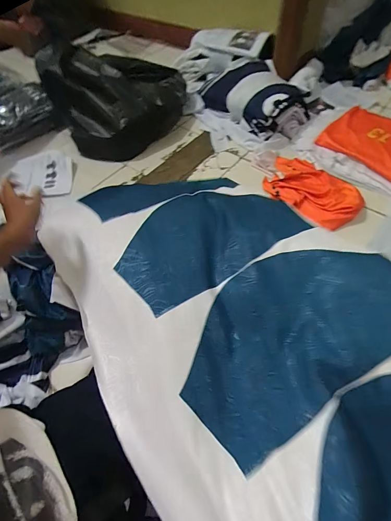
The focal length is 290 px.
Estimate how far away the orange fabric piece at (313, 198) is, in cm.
92.9
